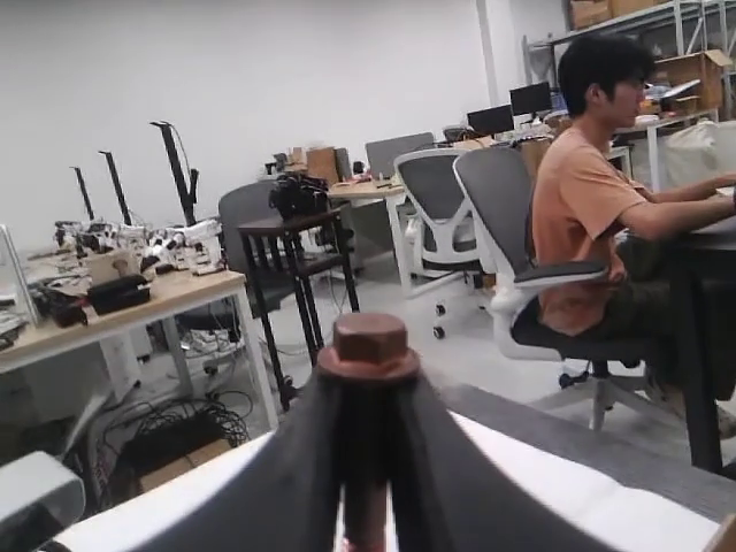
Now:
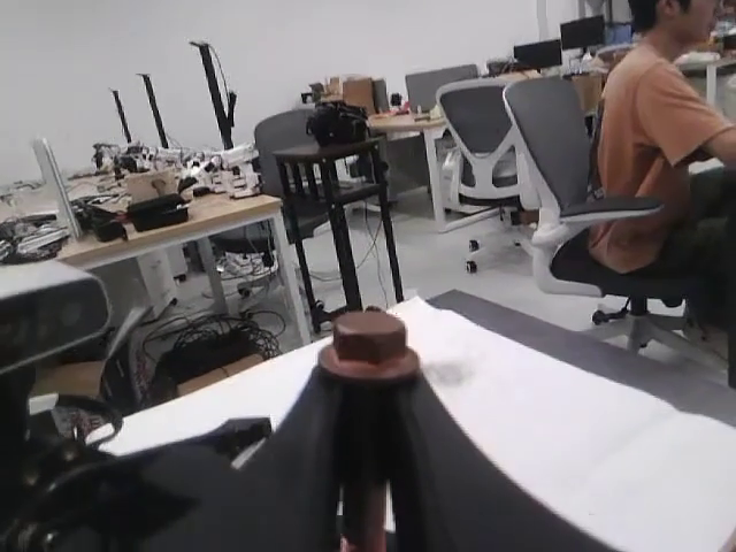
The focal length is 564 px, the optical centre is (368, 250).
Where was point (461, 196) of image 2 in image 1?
[424, 261]
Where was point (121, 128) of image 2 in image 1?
[83, 204]
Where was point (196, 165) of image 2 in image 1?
[158, 242]
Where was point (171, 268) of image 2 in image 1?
[134, 349]
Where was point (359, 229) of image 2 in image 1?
[325, 298]
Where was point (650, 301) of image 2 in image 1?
[610, 363]
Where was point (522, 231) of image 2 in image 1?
[485, 294]
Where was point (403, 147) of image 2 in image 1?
[367, 214]
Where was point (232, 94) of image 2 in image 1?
[194, 171]
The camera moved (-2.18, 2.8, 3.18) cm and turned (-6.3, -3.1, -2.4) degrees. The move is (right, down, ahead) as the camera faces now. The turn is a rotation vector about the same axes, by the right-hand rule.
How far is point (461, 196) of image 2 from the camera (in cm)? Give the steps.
In image 1: (424, 261)
Lens distortion: small
Without the rotation = (424, 261) rotated by (6.3, 3.1, 2.4) degrees = (456, 202)
Parallax in y = 202 − 196 = 6 px, too small to triangulate
Depth ≈ 312.4 cm
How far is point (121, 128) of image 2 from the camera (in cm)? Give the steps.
In image 1: (83, 204)
Lens distortion: small
Without the rotation = (83, 204) rotated by (6.3, 3.1, 2.4) degrees = (120, 131)
Parallax in y = 131 − 128 = 3 px, too small to triangulate
Depth ≈ 443.5 cm
